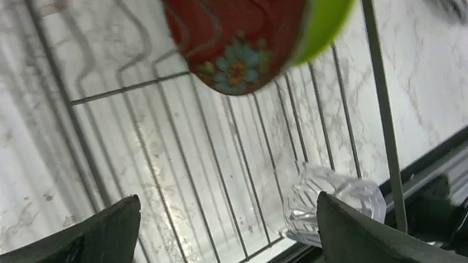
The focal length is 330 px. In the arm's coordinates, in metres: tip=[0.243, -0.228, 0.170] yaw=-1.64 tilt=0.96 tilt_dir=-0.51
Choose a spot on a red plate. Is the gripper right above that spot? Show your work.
Red plate: pixel (235, 21)
Where the gripper would land: (137, 177)
Error right in the image ≈ 0.052 m
Error up in the image ≈ 0.118 m
Image right, in the arm's axes = (cos(yaw), sin(yaw)) = (cos(-1.64), sin(-1.64)) = (-0.069, -0.998)
Image up, in the arm's axes = (-sin(yaw), cos(yaw)) = (0.998, -0.069)
Move = error right × image right + error up × image up = 0.052 × (-0.069, -0.998) + 0.118 × (0.998, -0.069) = (0.114, -0.060) m
Goal = tip + move = (0.243, -0.228) + (0.114, -0.060) = (0.357, -0.288) m
Distance to move = √(0.114² + (-0.060)²) = 0.129 m
Lined up (within 0.02 m)? 0.129 ≥ 0.02, so no
